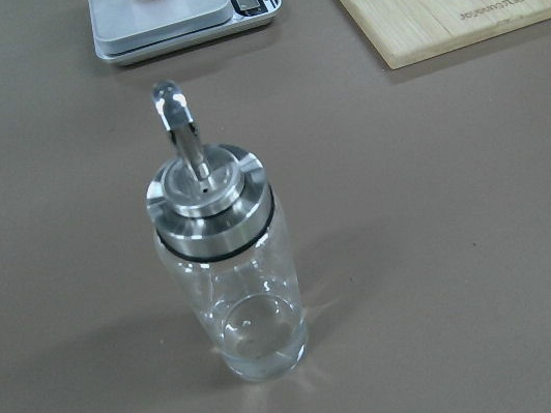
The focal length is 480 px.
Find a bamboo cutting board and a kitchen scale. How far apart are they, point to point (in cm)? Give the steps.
Bamboo cutting board: at (413, 24), depth ≈ 47.8 cm
Kitchen scale: at (135, 31), depth ≈ 48.5 cm
Offset in the image plane ≈ 28.1 cm
Depth offset = 48.5 − 47.8 = 0.7 cm
Straight-line distance = √(offset in the image plane² + depth offset²) = √(28.1² + 0.7²) = 28.1 cm
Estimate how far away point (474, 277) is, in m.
0.341
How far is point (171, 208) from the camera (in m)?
0.189
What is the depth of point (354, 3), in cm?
50.9
